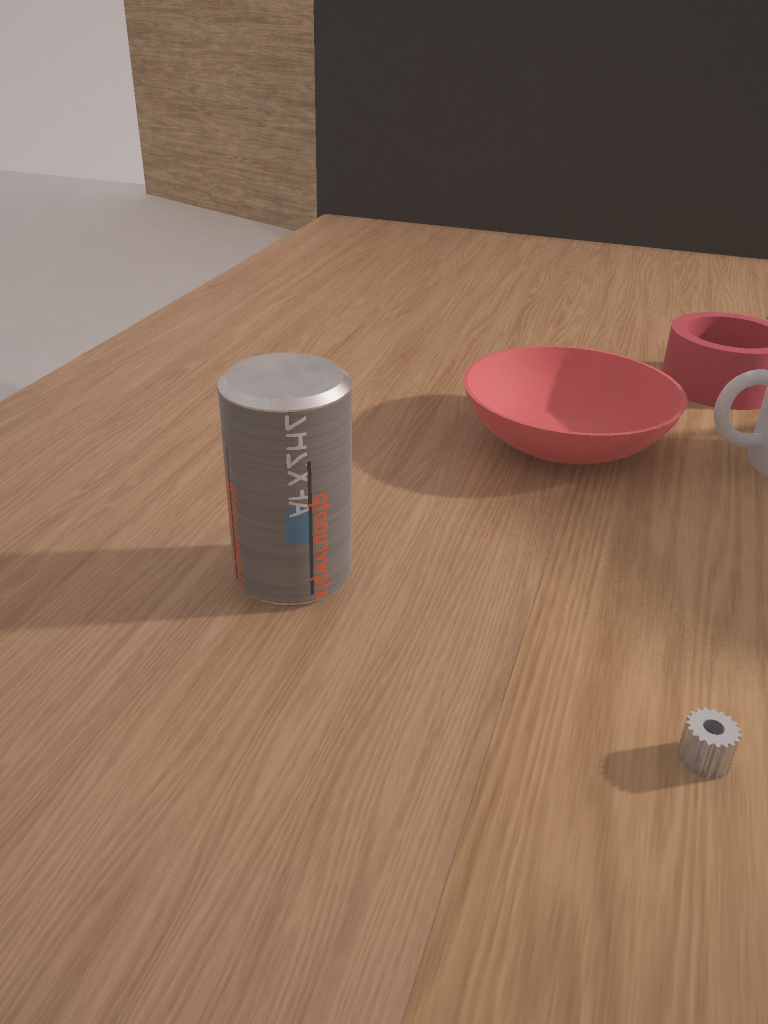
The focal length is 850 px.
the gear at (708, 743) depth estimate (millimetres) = 355
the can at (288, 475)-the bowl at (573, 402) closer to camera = can
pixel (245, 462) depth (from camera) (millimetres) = 413
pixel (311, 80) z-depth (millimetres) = 4044
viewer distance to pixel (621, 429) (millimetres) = 638
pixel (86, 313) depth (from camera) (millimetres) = 3331
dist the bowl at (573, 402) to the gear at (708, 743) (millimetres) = 363
